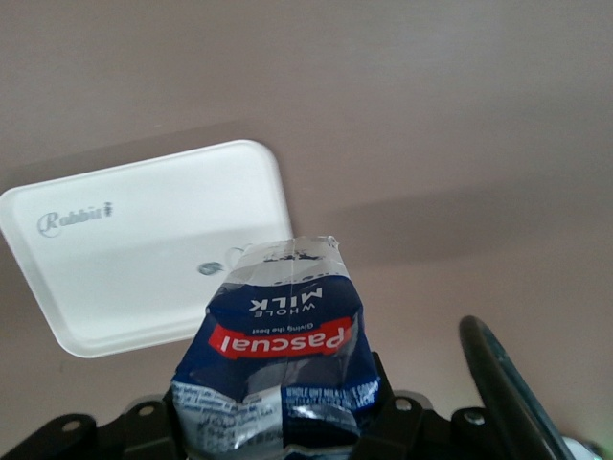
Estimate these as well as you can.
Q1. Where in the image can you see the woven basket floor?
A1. Not found.

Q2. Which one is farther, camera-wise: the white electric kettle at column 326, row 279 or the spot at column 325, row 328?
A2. Not in view.

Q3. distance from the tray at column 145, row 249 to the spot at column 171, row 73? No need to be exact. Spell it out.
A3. Nineteen centimetres.

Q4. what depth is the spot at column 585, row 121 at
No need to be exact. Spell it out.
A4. Forty-two centimetres.

